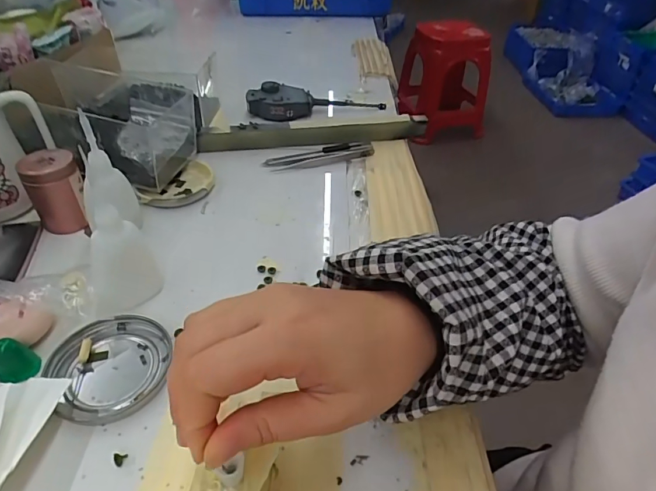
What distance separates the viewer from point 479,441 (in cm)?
26.2

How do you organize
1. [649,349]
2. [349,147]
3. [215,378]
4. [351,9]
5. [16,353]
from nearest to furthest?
[215,378]
[649,349]
[16,353]
[349,147]
[351,9]

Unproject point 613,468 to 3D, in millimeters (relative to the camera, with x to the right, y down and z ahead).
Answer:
(139, 109, 217)

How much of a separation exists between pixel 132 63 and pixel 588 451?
3.322 feet

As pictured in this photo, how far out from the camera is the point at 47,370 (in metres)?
0.293

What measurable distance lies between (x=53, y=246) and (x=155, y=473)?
24.8 cm

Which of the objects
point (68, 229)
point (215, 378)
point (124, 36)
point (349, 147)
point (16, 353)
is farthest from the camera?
point (124, 36)

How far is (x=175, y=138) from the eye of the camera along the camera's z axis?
0.477 m

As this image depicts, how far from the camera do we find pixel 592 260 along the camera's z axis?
302 millimetres

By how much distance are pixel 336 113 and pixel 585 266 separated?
40.6 centimetres

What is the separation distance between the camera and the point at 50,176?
369 millimetres

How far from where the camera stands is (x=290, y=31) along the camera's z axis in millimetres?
973

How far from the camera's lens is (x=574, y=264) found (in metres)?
0.314

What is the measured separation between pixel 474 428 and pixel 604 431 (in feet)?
0.219

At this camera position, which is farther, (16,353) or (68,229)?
(68,229)

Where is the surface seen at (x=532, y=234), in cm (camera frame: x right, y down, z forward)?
(15.6, -0.9, 34.1)

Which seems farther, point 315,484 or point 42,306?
point 42,306

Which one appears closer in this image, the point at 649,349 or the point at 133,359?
the point at 649,349

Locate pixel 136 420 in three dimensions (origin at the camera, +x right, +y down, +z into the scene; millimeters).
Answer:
(-117, 107, 269)

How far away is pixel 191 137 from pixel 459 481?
41.7 centimetres

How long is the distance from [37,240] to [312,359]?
1.092ft

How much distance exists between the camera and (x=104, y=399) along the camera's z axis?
0.278 meters

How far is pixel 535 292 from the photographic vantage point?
29.6cm
